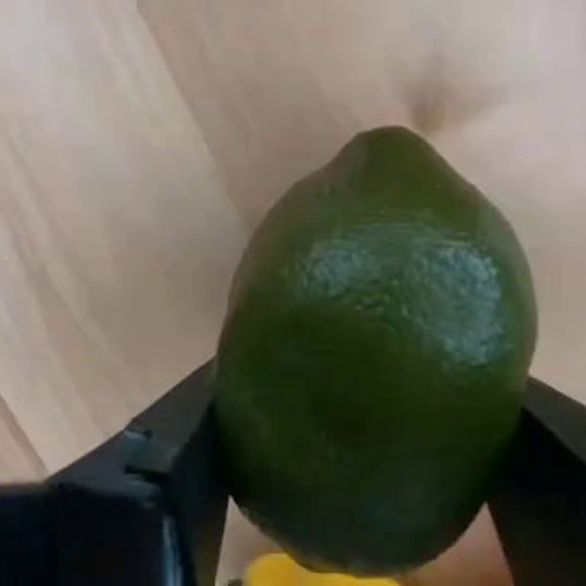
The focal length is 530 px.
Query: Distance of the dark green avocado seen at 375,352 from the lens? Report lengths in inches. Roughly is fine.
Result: about 3 in
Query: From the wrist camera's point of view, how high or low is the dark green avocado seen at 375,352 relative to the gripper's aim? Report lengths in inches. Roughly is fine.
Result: up: 1 in
